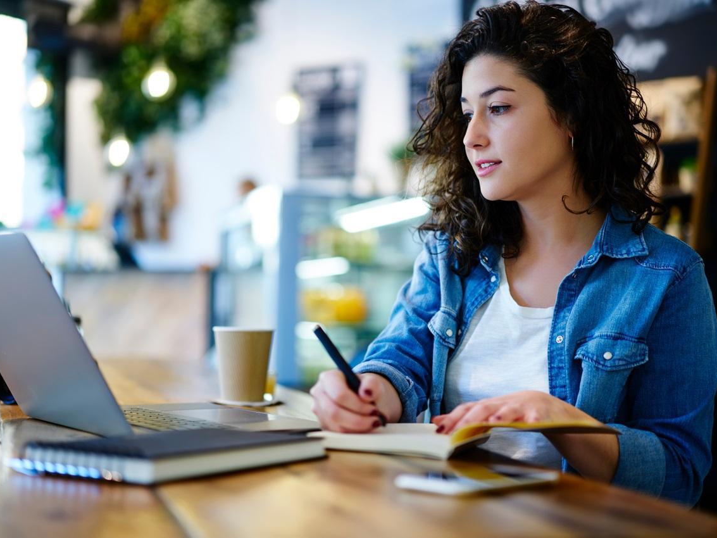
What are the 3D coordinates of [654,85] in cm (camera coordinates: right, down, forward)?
(139, -86, 370)

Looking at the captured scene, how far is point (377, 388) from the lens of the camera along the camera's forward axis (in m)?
1.15

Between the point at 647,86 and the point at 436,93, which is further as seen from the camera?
the point at 647,86

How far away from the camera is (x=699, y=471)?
1147 mm

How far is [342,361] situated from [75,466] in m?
0.35

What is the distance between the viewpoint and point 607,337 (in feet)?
3.97

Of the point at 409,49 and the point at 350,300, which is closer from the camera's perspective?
the point at 350,300

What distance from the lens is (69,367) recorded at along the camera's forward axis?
0.93 meters

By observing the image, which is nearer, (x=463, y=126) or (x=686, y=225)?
(x=463, y=126)

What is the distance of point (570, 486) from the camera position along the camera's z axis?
2.39 feet

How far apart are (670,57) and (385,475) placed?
3229mm

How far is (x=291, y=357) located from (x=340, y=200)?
0.81m

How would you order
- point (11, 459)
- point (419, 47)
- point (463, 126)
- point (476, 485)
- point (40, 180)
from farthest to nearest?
point (40, 180) > point (419, 47) > point (463, 126) > point (11, 459) > point (476, 485)

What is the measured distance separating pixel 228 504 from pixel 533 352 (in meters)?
0.77

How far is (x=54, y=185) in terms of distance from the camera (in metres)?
8.39

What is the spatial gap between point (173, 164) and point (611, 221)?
281 inches

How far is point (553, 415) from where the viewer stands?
0.90m

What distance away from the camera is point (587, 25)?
4.72 ft

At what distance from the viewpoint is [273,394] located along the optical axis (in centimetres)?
157

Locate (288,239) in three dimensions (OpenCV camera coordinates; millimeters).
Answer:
(-332, -141, 3787)

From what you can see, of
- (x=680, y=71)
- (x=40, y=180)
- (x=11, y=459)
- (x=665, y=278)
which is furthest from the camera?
(x=40, y=180)

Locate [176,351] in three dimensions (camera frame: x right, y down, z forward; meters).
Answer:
(-1.52, 0.69, 6.65)

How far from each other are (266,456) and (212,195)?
7.14m
